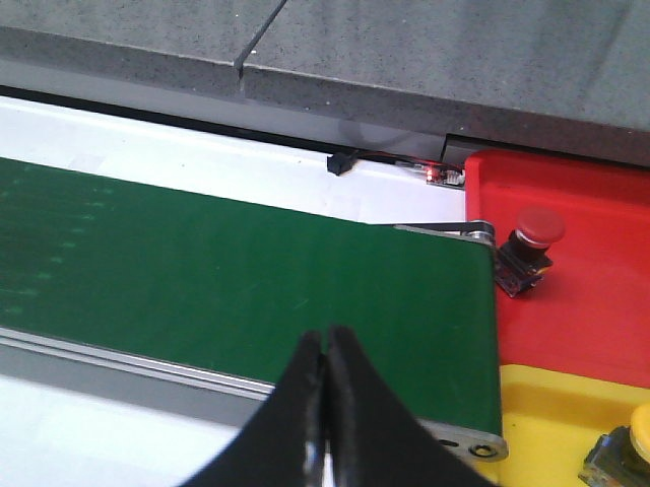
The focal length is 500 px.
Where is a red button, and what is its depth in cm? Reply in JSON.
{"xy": [540, 223], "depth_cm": 39.3}
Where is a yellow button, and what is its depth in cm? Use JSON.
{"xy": [640, 423], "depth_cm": 28.7}
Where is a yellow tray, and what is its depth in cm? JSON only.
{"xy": [559, 413], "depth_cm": 35.6}
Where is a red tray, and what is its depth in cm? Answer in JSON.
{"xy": [581, 324], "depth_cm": 42.1}
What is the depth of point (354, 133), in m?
0.554
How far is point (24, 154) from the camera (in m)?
0.537
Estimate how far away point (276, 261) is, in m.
0.362
